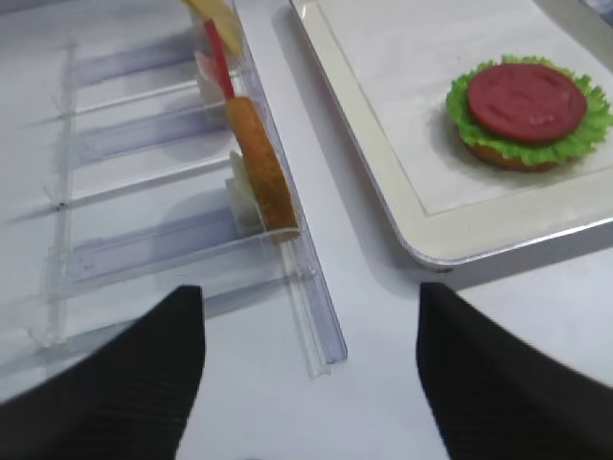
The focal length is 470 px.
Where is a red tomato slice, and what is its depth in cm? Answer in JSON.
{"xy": [529, 103], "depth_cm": 35.2}
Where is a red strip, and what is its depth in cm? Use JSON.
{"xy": [209, 26], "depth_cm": 36.7}
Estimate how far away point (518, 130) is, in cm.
33.6
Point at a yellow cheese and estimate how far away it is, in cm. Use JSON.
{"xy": [228, 19], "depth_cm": 44.6}
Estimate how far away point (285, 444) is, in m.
0.26
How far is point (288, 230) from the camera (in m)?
0.29
